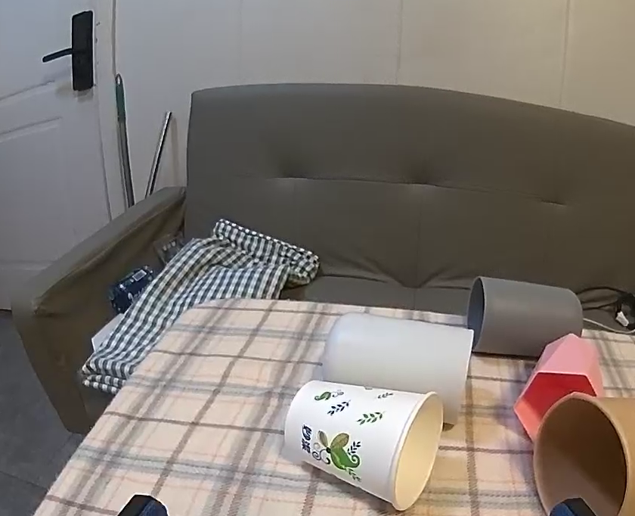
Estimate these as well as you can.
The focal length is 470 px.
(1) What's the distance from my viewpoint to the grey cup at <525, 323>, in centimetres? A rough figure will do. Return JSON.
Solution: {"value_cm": 38}
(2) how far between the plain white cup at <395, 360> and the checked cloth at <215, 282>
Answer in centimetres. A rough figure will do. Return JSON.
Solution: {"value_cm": 64}
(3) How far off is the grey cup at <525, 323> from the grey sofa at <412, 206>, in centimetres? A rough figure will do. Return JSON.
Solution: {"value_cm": 65}
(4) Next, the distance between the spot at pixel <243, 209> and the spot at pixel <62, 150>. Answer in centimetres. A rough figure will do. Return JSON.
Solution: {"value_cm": 73}
